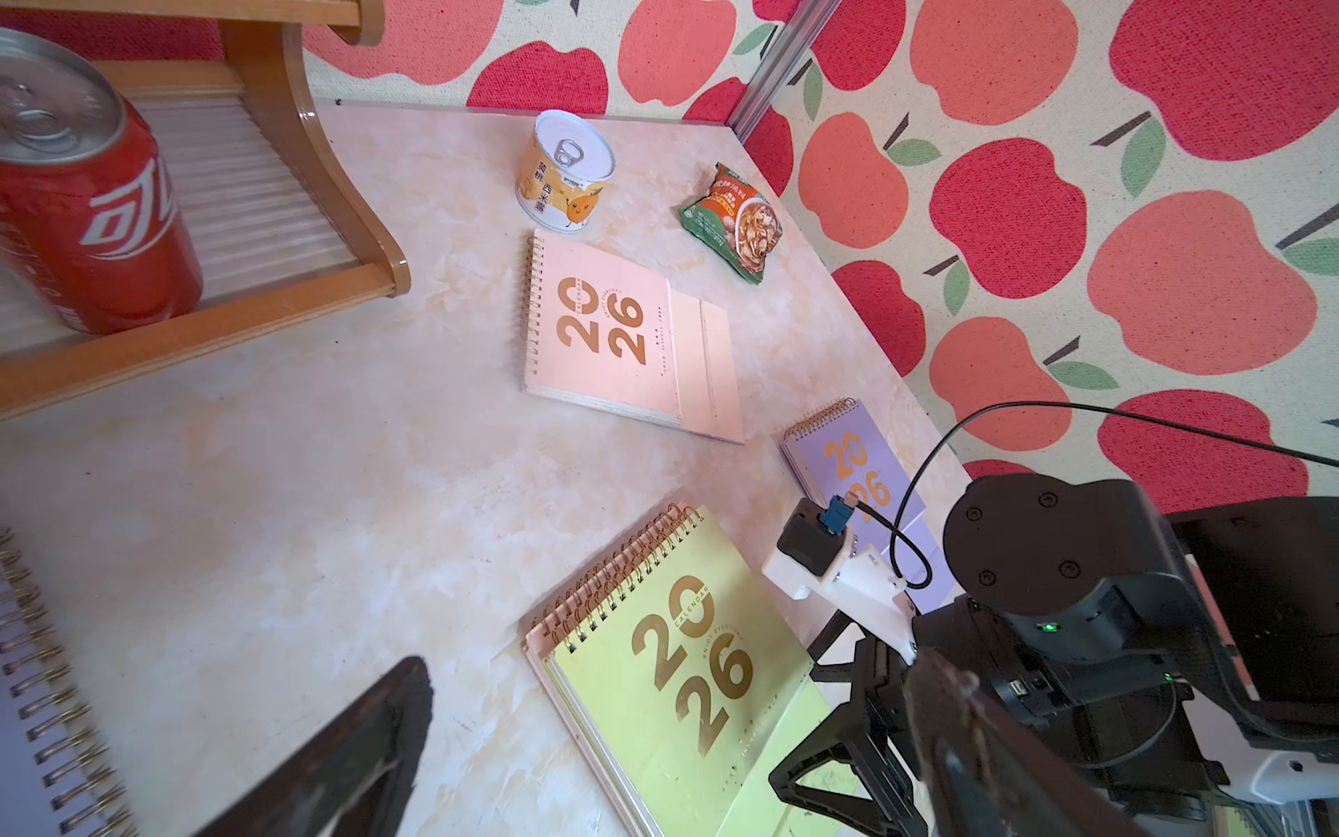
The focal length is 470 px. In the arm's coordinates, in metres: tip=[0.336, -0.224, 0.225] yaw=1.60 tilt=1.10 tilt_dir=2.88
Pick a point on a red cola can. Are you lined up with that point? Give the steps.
Red cola can: pixel (118, 242)
Spot straight below the gripper: (471, 705)
Offset right in the picture ≈ -0.185 m
Offset up in the picture ≈ 0.150 m
Picture right, in the arm's axes = (cos(yaw), sin(yaw)) = (cos(1.60), sin(1.60)) = (-0.029, 1.000)
Picture up, in the arm's axes = (-sin(yaw), cos(yaw)) = (-1.000, -0.029)
Move = offset right · picture right + offset up · picture up = -0.185 · (-0.029, 1.000) + 0.150 · (-1.000, -0.029) = (-0.145, -0.189) m
Target = tip + move = (0.336, -0.224) + (-0.145, -0.189) = (0.191, -0.413) m
Length of the move = √((-0.145)² + (-0.189)²) = 0.238 m
Lined up (within 0.02 m)? 0.238 ≥ 0.02, so no
